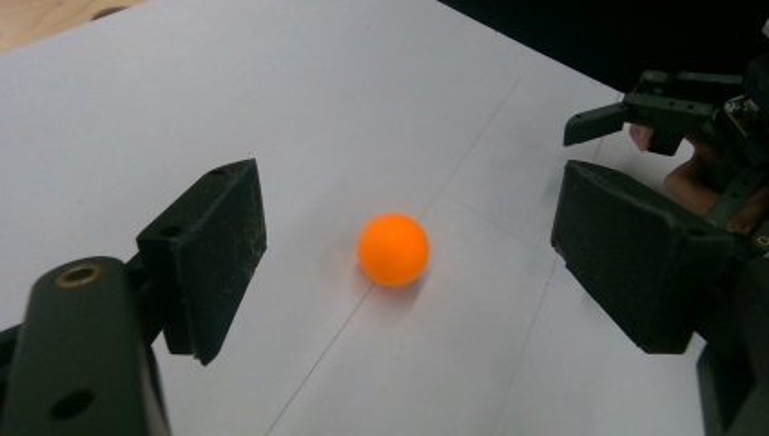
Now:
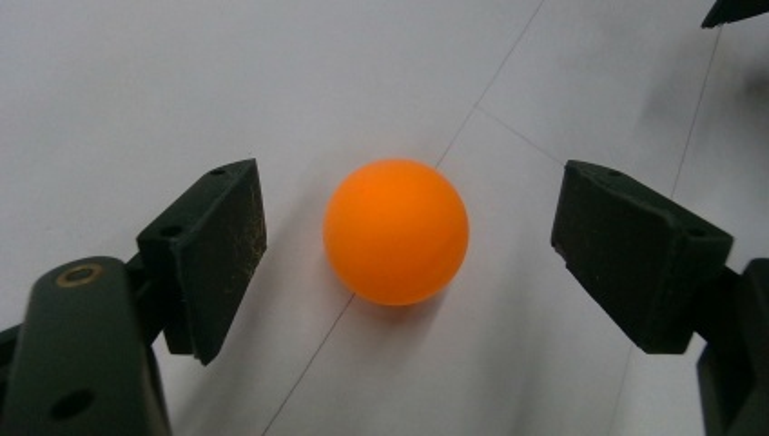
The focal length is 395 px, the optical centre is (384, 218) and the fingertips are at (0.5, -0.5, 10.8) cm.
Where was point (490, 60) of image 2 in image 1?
[451, 163]
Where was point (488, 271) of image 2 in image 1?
[456, 286]
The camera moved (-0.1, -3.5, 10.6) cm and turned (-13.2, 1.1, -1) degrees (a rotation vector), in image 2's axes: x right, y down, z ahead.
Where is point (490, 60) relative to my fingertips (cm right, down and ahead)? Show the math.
Same point in image 1: (451, 163)
Lens distortion: small
Corrected for the turn = (451, 163) rotated by (13.2, -1.1, 1) degrees = (449, 67)
Disparity in x = 449 − 490 = -41 px
Pixels from centre = 449 − 384 = 65 px
Depth = (focal length × move right − pixels from centre × move ahead) ÷ disparity = (395 × (-0.1) − 65 × 10.6) ÷ (-41) = (-39.5 − 689) ÷ (-41) = -728.5 ÷ (-41) = 17.8 cm
Right of the camera = (x − centre x) × depth ÷ focal length = (490 − 384) × 17.8 ÷ 395 = 4.8 cm
Down from the camera = (y − centre y) × depth ÷ focal length = (60 − 218) × 17.8 ÷ 395 = -7.1 cm
From the fingertips = (right, down, depth) − fingertips = (4.8, -7.1, 17.8) − (0.5, -0.5, 10.8) = (4.3, -6.6, 7.0) cm
If I closed now, would that point be between the fingertips? no
